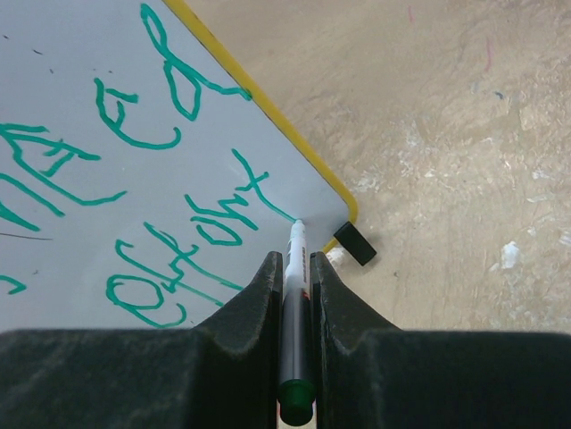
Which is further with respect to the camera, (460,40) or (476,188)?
(460,40)

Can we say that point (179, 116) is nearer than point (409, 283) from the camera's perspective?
Yes

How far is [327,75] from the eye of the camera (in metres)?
0.314

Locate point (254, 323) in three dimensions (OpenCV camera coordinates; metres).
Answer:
(-0.007, 0.025, 0.089)

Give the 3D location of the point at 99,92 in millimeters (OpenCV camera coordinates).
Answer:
(-72, -47, 152)

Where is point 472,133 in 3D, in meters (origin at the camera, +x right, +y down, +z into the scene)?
(0.122, -0.053, 0.247)

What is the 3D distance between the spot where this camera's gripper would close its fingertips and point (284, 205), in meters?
0.074

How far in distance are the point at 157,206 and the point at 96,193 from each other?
1.04 inches

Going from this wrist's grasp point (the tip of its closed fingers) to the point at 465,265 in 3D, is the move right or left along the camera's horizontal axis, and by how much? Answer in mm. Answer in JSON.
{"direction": "right", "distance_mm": 101}

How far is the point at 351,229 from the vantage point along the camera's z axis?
230 mm

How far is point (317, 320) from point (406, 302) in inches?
5.50

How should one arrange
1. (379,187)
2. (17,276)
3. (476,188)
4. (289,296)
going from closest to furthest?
(289,296), (17,276), (476,188), (379,187)

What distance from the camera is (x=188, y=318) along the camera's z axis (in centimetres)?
22.9

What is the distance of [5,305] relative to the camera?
0.181 meters

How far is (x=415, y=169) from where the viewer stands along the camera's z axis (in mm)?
255

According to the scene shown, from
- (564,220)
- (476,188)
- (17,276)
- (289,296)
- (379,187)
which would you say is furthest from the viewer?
(379,187)

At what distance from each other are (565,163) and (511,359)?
23.9 cm

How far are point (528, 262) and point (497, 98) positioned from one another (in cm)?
11.0

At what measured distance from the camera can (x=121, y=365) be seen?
34 millimetres

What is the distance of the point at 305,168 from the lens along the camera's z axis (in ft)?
0.675

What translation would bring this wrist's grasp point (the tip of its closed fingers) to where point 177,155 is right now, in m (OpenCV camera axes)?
(-0.053, -0.055, 0.029)

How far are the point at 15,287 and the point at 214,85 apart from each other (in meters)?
0.128

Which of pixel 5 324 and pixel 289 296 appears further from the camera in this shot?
pixel 5 324

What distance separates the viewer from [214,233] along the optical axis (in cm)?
20.6

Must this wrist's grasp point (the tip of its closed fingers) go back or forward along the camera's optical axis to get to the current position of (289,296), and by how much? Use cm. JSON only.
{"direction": "back", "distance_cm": 3.1}

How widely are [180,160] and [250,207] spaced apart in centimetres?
4.5

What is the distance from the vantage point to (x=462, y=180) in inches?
9.42
